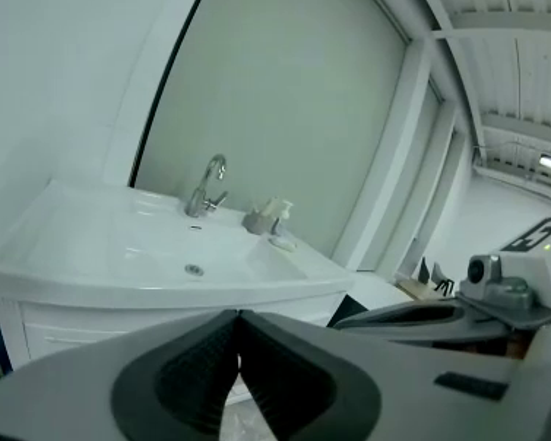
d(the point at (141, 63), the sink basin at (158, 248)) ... 634 mm
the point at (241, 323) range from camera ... 109 mm
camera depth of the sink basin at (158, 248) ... 669 mm
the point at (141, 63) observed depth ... 533 mm
